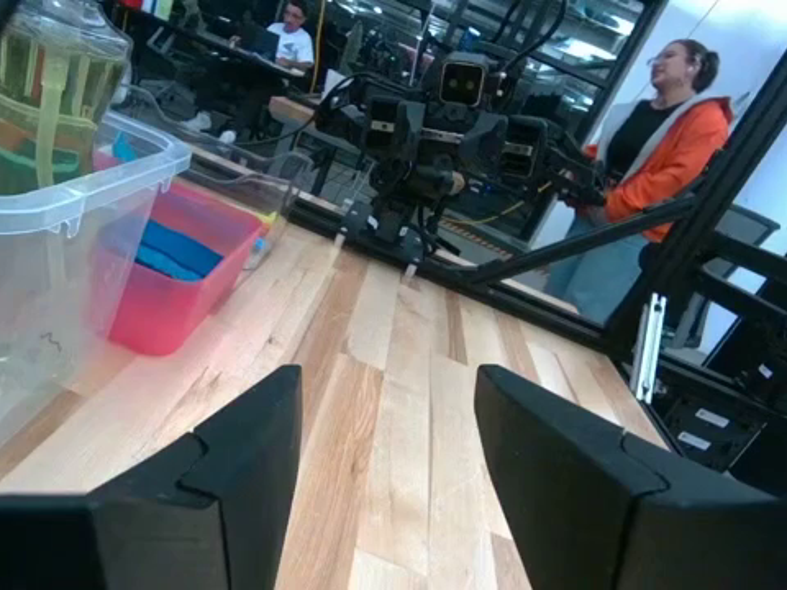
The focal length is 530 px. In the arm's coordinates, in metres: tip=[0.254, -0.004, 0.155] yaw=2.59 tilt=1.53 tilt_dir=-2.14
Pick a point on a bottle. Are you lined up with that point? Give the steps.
Bottle: pixel (58, 58)
Spot straight below the gripper: below the image
Error right in the image ~ -0.157 m
Error up in the image ~ 0.169 m
Image right, in the arm's axes = (cos(yaw), sin(yaw)) = (cos(2.59), sin(2.59)) = (-0.852, 0.524)
Image up, in the arm's axes = (-sin(yaw), cos(yaw)) = (-0.524, -0.852)
Move = error right * image right + error up * image up = -0.157 * (-0.852, 0.524) + 0.169 * (-0.524, -0.852) = (0.045, -0.226) m
Target = tip + move = (0.254, -0.004) + (0.045, -0.226) = (0.299, -0.230) m
Length of the move = sqrt(0.045**2 + (-0.226)**2) = 0.230 m
Lined up (within 0.02 m)? 0.230 >= 0.02, so no
